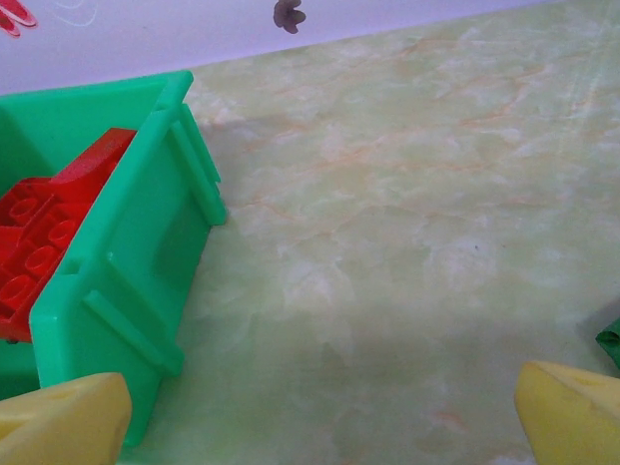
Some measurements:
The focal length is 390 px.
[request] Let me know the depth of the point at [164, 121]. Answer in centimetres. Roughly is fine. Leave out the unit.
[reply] 17
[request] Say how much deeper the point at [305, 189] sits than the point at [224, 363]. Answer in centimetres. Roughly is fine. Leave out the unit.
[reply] 7
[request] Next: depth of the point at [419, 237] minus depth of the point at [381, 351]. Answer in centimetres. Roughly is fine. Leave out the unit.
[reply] 4
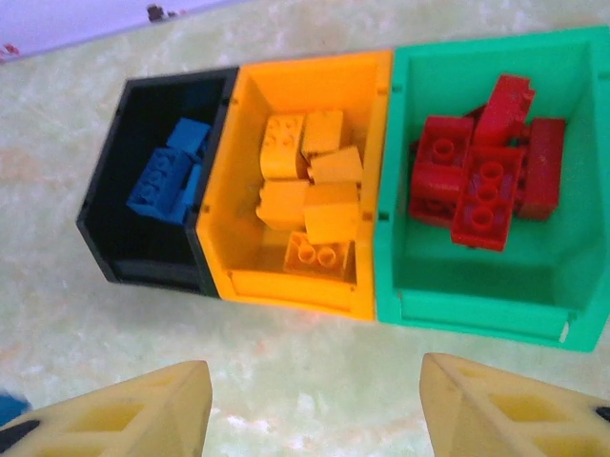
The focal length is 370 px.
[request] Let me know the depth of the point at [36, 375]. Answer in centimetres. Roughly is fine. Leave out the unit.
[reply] 36
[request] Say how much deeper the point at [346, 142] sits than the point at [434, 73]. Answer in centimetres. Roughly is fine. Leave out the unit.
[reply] 6
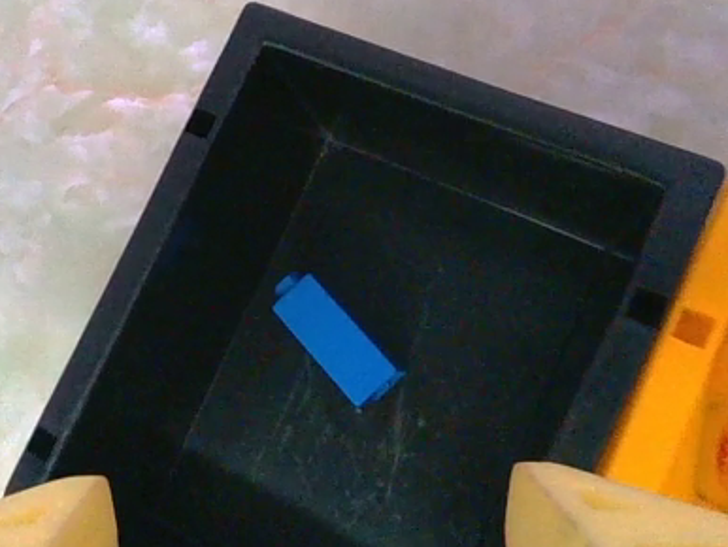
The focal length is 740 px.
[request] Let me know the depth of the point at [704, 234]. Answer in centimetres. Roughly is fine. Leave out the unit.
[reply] 16
